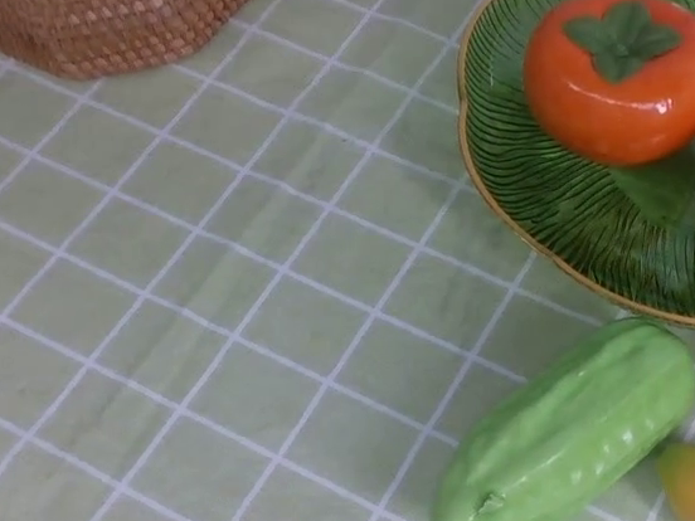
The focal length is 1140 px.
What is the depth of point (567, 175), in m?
0.530
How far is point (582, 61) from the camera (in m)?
0.481
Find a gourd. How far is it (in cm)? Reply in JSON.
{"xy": [579, 425], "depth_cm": 41.7}
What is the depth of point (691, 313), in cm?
47.3
